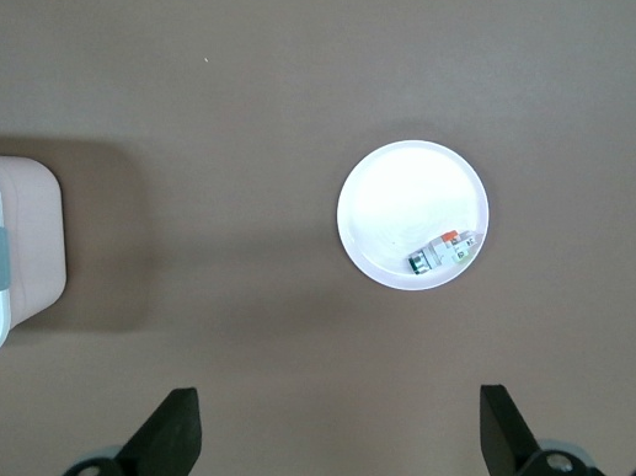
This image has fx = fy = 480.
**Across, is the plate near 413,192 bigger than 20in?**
no

